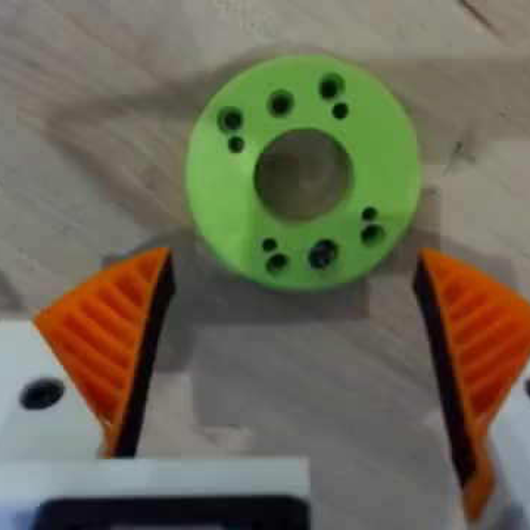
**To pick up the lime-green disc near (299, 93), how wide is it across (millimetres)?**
It's about 87 mm across.

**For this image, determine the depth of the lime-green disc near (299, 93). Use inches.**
About 7.6 in.

